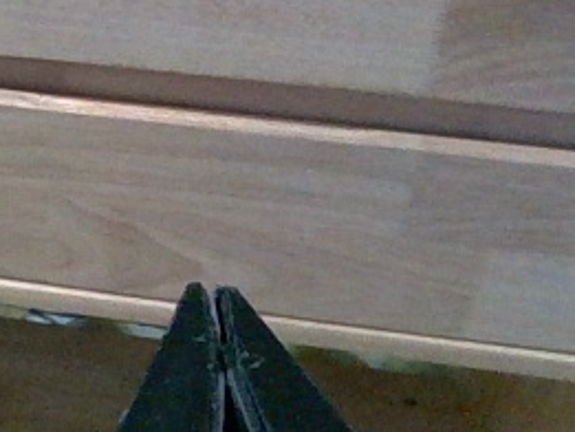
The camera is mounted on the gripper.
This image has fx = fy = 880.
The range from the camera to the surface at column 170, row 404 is 78 mm.
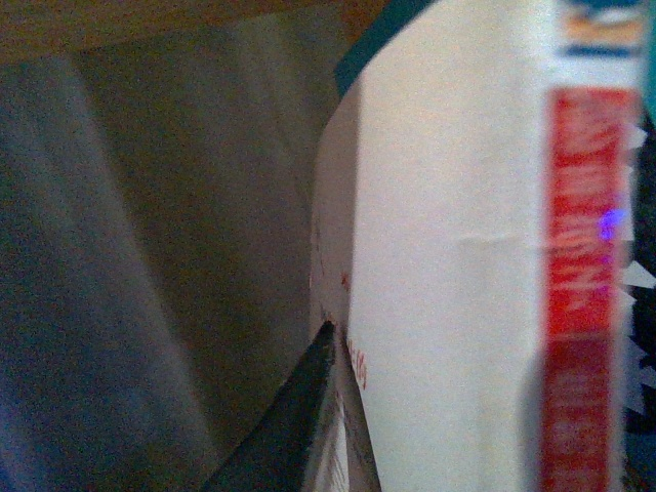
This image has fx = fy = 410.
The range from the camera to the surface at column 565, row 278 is 57 mm.
